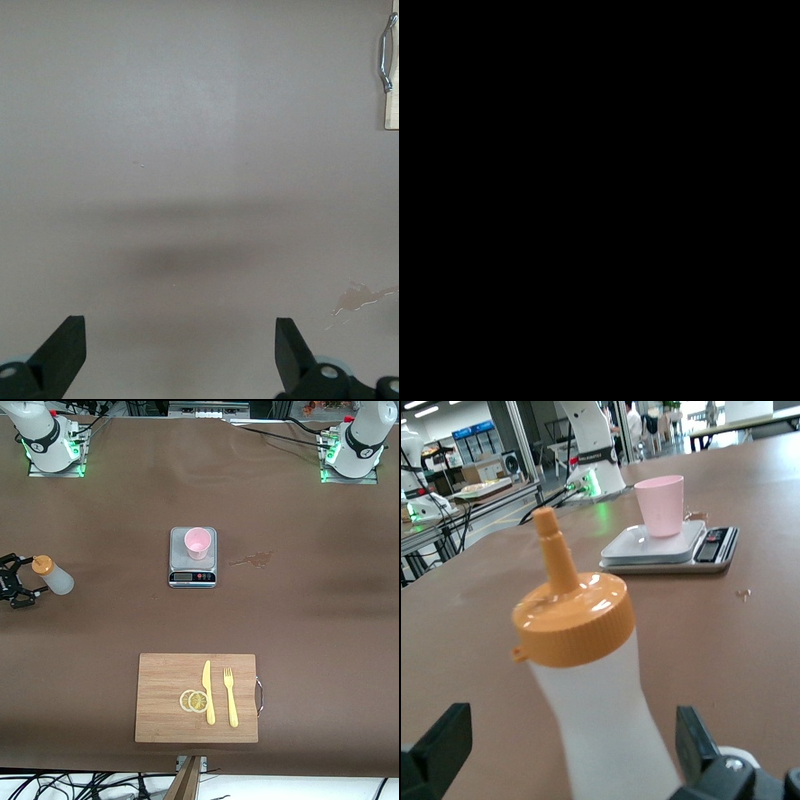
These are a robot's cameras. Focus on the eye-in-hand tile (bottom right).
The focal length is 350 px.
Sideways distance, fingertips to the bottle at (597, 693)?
1.0 centimeters to the right
